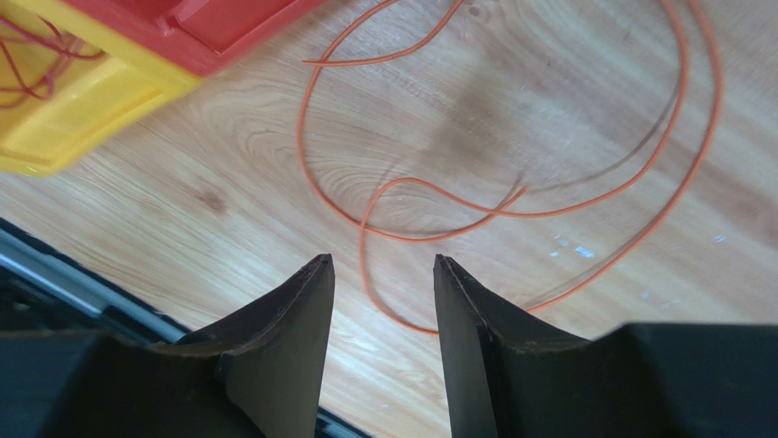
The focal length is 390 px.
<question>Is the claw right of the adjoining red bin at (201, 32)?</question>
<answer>yes</answer>
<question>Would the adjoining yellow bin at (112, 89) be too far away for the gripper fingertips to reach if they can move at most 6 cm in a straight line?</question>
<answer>yes</answer>
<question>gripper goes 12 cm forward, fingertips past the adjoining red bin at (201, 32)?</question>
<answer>yes</answer>
